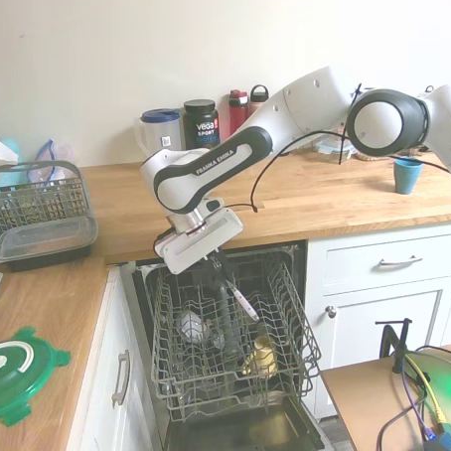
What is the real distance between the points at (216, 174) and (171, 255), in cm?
26.2
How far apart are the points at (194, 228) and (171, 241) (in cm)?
5.9
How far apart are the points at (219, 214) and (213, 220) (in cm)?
2.0
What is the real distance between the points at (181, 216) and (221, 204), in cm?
9.8
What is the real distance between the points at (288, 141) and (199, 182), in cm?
18.0
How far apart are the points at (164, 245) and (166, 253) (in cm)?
1.9
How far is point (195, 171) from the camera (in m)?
0.724
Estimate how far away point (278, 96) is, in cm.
70.3
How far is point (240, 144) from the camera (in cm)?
69.5
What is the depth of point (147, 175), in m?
0.849
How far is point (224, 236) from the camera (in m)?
0.928
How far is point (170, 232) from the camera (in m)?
0.894
